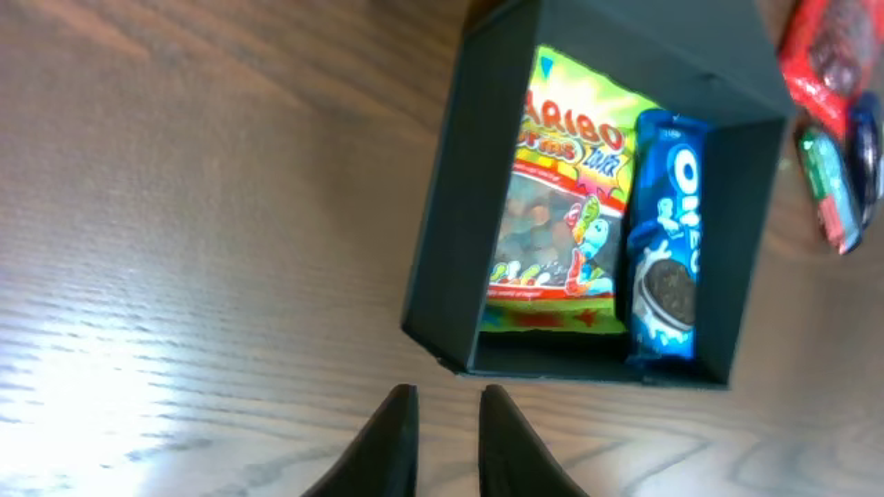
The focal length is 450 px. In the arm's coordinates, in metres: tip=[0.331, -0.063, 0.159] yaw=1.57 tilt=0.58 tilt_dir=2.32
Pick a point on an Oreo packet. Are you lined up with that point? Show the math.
Oreo packet: pixel (665, 225)
Going straight down, the gripper lands at: (310, 288)
Gap right in the image: about 0.222 m
Gap up in the image: about 0.036 m
Image right, in the arm's axes = (cos(yaw), sin(yaw)) = (cos(1.57), sin(1.57)) = (0.001, 1.000)
Image up, in the arm's axes = (-sin(yaw), cos(yaw)) = (-1.000, 0.001)
Move = gap right * image right + gap up * image up = 0.222 * (0.001, 1.000) + 0.036 * (-1.000, 0.001) = (-0.036, 0.222) m
New position = tip + move = (0.331, -0.063) + (-0.036, 0.222) = (0.295, 0.159) m
Length of the move = sqrt((-0.036)^2 + 0.222^2) = 0.225 m
Lined up (within 0.02 m)? 0.225 >= 0.02, so no
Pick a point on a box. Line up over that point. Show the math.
Box: pixel (683, 50)
Going straight down, the gripper lands at: (310, 288)
Gap right in the image: about 0.178 m
Gap up in the image: about 0.130 m
Image right, in the arm's axes = (cos(yaw), sin(yaw)) = (cos(1.57), sin(1.57)) = (0.001, 1.000)
Image up, in the arm's axes = (-sin(yaw), cos(yaw)) = (-1.000, 0.001)
Move = gap right * image right + gap up * image up = 0.178 * (0.001, 1.000) + 0.130 * (-1.000, 0.001) = (-0.130, 0.178) m
New position = tip + move = (0.331, -0.063) + (-0.130, 0.178) = (0.201, 0.115) m
Length of the move = sqrt((-0.130)^2 + 0.178^2) = 0.220 m
Lined up already (within 0.02 m)? 0.220 >= 0.02, so no
